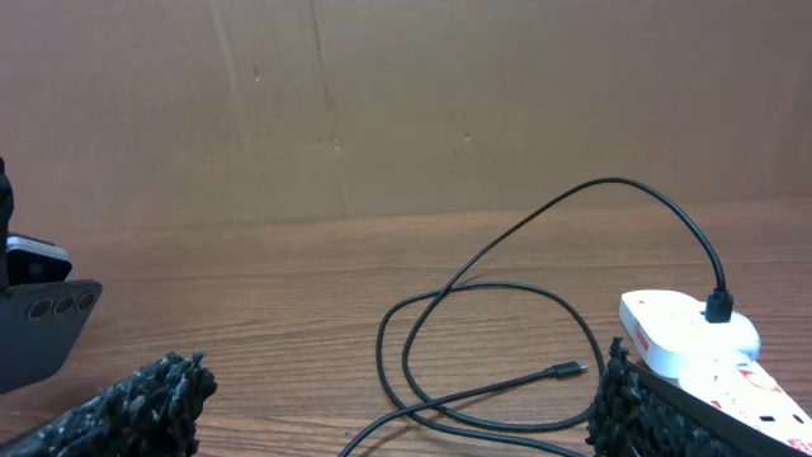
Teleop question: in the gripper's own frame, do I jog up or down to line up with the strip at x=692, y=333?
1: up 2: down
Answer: 2
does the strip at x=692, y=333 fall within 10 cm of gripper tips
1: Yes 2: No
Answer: 2
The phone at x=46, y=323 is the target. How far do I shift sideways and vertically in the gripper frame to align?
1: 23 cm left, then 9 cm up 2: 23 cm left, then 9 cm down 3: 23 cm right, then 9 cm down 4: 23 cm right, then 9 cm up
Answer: 2
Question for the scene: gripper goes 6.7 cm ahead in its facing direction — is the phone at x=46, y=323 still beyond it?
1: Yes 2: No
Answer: 1
